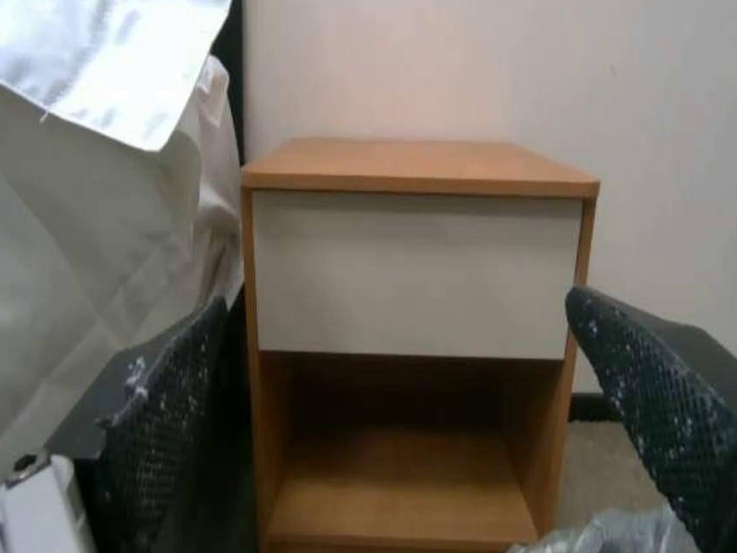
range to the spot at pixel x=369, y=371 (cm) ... 84.8
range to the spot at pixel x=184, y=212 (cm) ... 31.1
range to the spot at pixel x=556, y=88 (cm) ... 74.5
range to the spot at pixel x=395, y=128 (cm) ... 76.2
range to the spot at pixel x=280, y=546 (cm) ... 58.8
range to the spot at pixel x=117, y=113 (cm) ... 14.9
